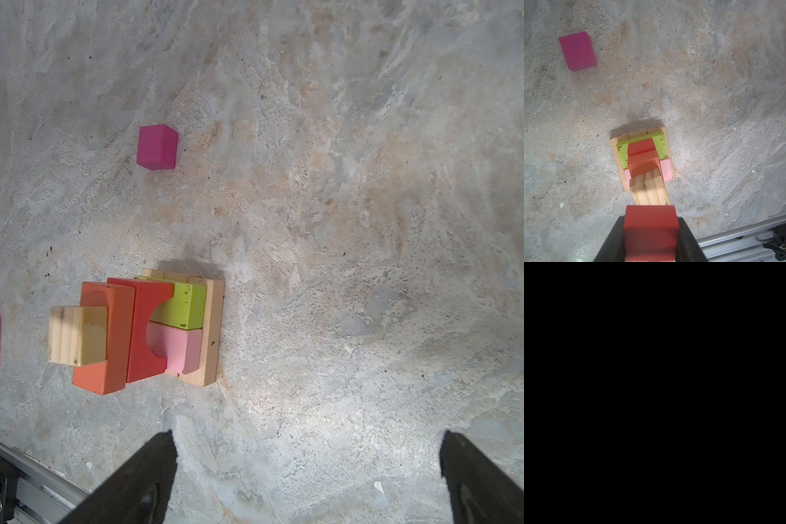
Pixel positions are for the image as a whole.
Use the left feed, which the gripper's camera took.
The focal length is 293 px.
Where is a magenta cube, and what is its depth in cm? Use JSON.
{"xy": [157, 146], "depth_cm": 24.4}
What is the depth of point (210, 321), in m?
0.22
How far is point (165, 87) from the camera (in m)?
0.26
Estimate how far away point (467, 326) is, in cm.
16.7
